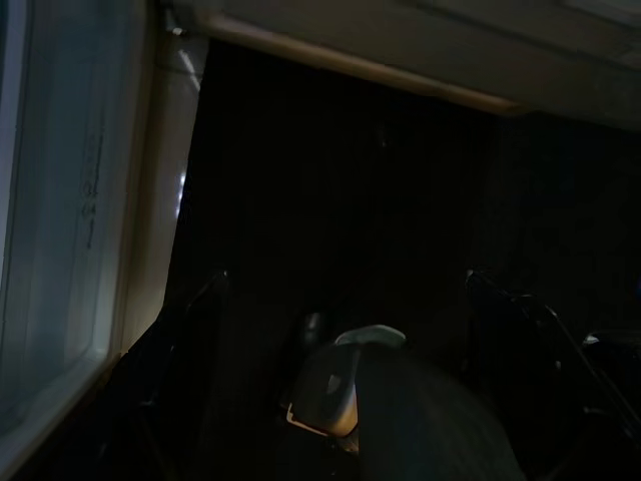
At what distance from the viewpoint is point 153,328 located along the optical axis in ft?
0.254

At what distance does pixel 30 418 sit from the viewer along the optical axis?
33.1cm

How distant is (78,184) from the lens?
354 millimetres

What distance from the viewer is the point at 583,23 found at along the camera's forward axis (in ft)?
0.858

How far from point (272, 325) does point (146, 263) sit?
0.217 metres

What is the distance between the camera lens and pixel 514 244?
2.290 feet

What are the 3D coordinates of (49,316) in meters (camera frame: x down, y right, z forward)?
(0.069, -0.245, 0.358)

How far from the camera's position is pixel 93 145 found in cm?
36.8

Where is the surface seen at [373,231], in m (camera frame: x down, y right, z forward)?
(-0.011, 0.076, 0.653)

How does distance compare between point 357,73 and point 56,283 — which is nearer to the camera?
point 56,283

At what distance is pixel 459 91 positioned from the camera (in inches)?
22.12

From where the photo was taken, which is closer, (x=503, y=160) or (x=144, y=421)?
(x=144, y=421)

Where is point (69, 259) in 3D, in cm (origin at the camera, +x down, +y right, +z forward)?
(1.9, -23.3, 36.8)

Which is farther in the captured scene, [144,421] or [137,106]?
[137,106]

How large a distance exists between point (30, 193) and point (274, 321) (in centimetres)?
41.1

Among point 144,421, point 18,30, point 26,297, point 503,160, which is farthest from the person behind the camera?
point 503,160

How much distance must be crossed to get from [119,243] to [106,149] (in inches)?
4.34

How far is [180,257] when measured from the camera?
0.577m

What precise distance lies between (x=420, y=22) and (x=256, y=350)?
0.508 meters

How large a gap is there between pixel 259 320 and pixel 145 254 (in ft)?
0.671

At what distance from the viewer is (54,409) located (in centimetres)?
35.7

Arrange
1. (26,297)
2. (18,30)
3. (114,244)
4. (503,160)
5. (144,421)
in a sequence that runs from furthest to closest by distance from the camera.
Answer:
(503,160), (114,244), (26,297), (18,30), (144,421)

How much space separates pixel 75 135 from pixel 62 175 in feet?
0.120
